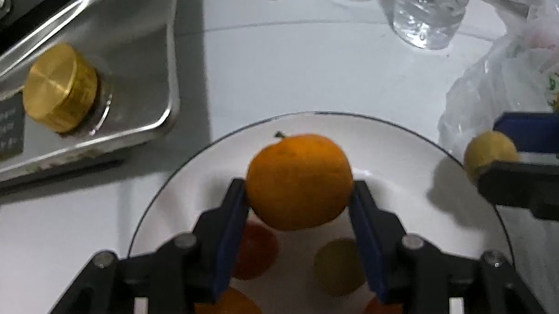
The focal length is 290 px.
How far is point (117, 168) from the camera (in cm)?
16.9
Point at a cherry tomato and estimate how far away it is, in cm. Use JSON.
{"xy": [257, 251], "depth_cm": 11.0}
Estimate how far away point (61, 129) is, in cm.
9.9
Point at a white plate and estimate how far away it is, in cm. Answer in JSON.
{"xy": [412, 178], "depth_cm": 13.4}
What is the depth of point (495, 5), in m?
0.28
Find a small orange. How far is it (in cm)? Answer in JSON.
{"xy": [299, 180], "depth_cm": 9.9}
